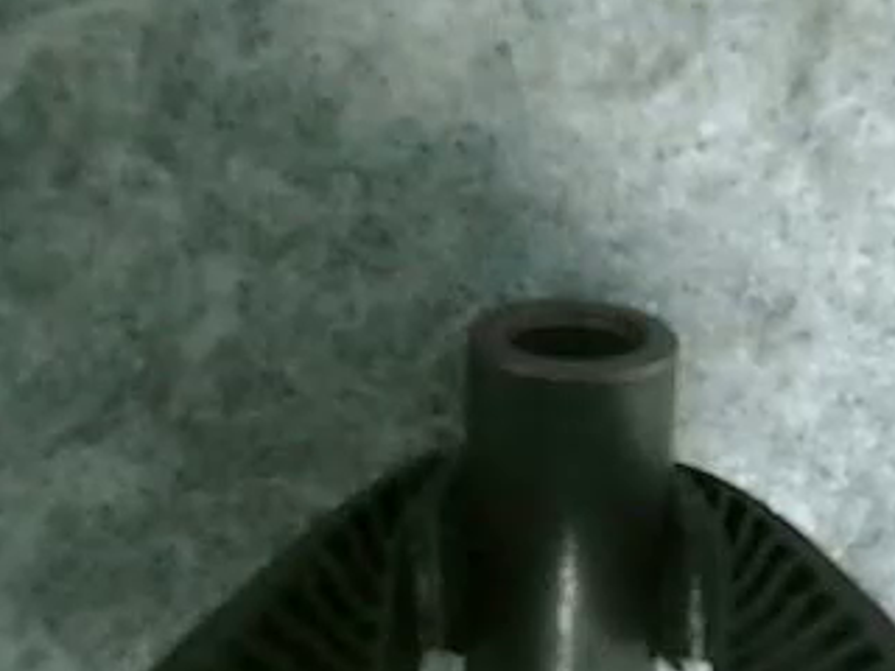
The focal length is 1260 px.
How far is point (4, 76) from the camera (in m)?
0.120
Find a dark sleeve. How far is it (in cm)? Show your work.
Pixel: (577, 406)
Edge pixels: (434, 515), (686, 515)
Apparent size = 686 - 434 = 252 px
Real size ≈ 2.2 cm
Distance from the camera = focal length × real size / apparent size = 1260 × 2.2 / 252 = 11.0 cm
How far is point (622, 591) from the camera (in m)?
0.106
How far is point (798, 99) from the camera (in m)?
0.137
